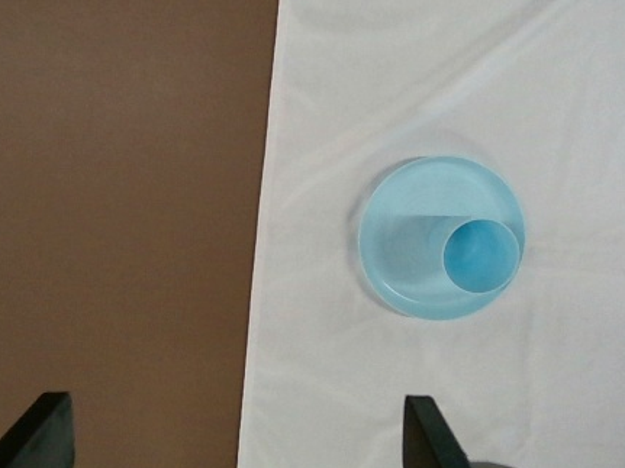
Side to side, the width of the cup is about 7.2 cm.
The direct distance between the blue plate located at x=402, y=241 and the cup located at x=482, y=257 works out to 8.9 cm.
